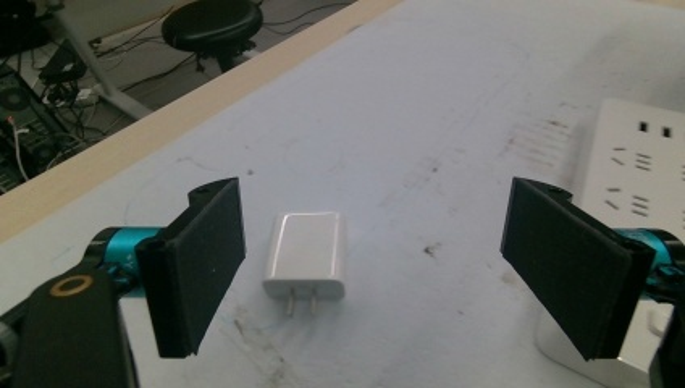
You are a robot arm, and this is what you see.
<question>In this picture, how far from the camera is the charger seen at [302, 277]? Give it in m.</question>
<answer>0.193 metres</answer>
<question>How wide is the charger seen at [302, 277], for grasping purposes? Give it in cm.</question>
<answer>4.2 centimetres</answer>
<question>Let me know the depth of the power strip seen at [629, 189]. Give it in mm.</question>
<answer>217 millimetres</answer>
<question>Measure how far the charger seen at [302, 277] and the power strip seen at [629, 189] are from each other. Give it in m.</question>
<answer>0.208 metres</answer>
